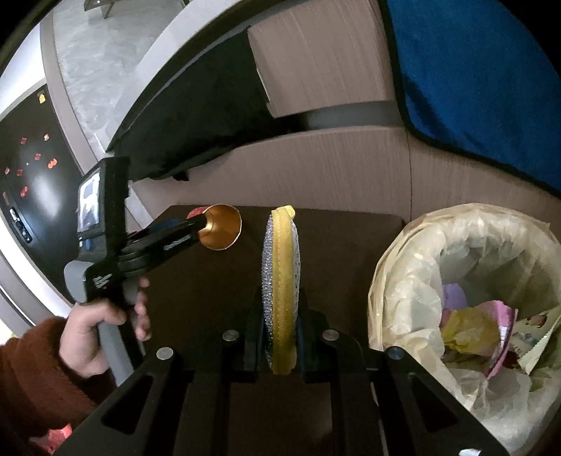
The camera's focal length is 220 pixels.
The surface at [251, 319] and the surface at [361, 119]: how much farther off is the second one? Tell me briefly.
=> 11.2 centimetres.
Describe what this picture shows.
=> A hand holds a dark handheld device on the left over a dark surface, with a long yellowish and whitish object in the middle and a bin with a pale plastic liner holding colourful wrappers on the right.
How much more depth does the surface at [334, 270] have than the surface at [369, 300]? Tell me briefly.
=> Just about 6.5 centimetres.
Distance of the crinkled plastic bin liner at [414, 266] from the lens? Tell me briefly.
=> Roughly 15.8 centimetres from the viewpoint.
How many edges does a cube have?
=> A cube has 12 edges.
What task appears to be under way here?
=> Someone seems to be using a handheld gripper to put rubbish into a lined bin.
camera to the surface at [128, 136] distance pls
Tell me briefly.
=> 43.0 centimetres.
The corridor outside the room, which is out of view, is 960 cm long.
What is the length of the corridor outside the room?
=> The corridor is 960 cm long.
